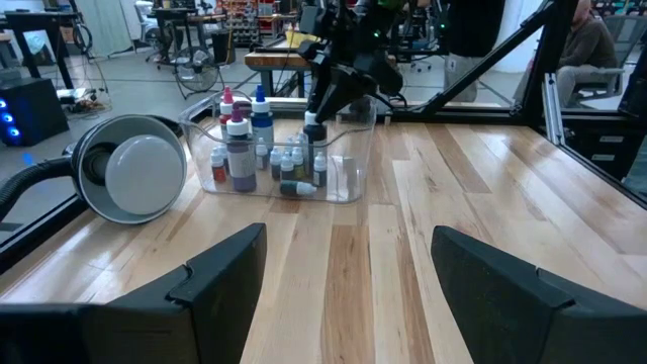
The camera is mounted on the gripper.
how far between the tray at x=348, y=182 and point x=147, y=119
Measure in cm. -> Just about 25.5 cm.
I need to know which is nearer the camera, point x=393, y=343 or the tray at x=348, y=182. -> Point x=393, y=343 sits closer.
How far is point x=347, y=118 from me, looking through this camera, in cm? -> Roughly 47.2 cm from the viewpoint.
